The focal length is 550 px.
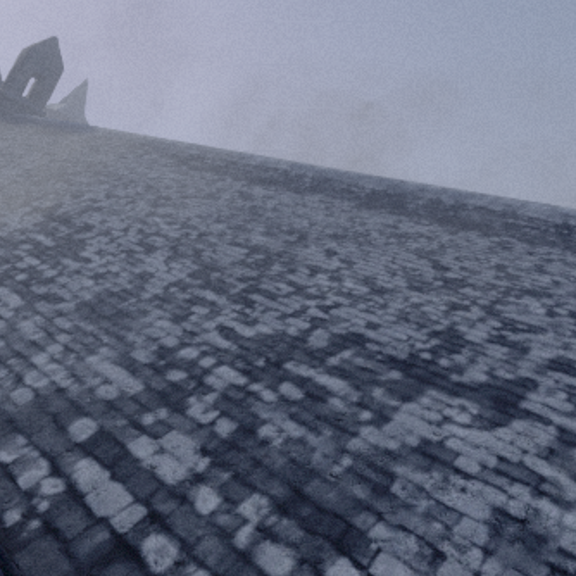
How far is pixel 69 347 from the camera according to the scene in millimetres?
7637

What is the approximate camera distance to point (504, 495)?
4639 mm

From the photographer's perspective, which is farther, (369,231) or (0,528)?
(369,231)

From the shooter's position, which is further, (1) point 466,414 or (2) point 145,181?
(2) point 145,181

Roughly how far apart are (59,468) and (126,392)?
3.61ft

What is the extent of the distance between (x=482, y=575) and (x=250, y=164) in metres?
11.9

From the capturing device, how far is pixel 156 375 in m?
6.82

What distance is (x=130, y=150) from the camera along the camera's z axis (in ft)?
57.4

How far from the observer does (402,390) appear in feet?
19.6

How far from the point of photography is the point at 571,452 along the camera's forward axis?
4.93 meters

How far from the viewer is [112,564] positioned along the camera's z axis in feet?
15.4

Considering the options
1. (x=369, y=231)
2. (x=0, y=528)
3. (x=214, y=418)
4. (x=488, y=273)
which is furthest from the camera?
(x=369, y=231)

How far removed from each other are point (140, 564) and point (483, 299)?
5.15 m

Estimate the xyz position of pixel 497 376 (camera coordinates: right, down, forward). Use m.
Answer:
(2.30, 0.94, 5.98)

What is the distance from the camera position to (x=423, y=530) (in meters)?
4.50

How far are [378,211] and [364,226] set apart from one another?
89 centimetres

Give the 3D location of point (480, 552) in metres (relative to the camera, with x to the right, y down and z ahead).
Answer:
(1.46, 1.95, 4.27)

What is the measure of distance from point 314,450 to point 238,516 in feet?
2.96

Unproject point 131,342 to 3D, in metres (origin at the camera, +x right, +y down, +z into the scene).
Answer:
(-2.02, 0.67, 7.56)

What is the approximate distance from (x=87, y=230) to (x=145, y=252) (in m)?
2.03

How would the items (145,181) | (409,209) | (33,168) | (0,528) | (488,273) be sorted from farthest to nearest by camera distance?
(33,168) → (145,181) → (409,209) → (488,273) → (0,528)

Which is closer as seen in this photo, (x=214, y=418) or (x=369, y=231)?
(x=214, y=418)

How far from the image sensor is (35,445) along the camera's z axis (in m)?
6.03
